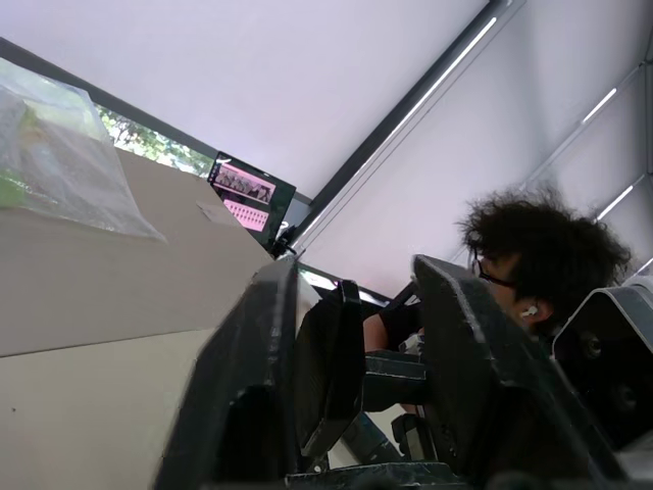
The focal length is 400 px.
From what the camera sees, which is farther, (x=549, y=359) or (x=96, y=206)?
(x=96, y=206)

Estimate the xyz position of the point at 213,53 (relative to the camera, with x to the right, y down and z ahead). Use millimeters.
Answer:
(-265, -447, 935)

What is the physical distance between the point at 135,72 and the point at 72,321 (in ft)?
2.265

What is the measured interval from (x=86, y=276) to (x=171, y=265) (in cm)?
13.1

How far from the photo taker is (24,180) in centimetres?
39.6

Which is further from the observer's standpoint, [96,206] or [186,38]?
[186,38]

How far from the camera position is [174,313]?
42.9 cm

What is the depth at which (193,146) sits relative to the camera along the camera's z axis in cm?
103.7

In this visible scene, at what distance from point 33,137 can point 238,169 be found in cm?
60.4

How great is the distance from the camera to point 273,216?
4.031 feet

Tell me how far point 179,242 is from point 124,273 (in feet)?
0.487

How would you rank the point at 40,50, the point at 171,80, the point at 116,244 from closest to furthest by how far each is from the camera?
1. the point at 116,244
2. the point at 40,50
3. the point at 171,80

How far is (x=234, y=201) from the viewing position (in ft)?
3.547

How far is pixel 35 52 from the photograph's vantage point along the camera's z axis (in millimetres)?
700

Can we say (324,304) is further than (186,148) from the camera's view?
No

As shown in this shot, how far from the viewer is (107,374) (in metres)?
0.306

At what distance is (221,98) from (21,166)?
692mm

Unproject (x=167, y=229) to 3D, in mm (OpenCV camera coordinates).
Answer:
(-229, -22, 578)

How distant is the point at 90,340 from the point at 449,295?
1.089 ft

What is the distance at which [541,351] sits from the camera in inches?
2.54

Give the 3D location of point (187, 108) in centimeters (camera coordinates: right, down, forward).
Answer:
(-34.0, -33.1, 97.4)

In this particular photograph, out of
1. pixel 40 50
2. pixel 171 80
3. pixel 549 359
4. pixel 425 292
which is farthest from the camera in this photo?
pixel 171 80

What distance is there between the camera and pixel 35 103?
49.1 centimetres
